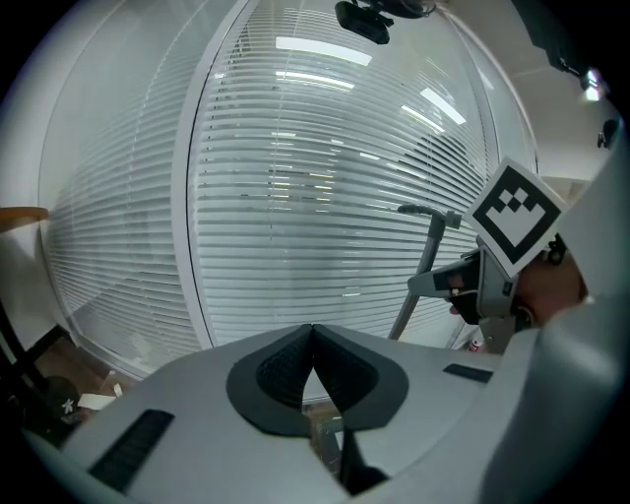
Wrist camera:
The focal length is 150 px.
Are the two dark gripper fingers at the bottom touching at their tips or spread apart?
The finger tips are together, touching or nearly so.
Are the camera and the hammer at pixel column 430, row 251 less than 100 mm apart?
No.
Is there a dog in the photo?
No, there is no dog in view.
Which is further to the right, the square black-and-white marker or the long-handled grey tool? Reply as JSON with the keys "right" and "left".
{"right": "square black-and-white marker", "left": "long-handled grey tool"}
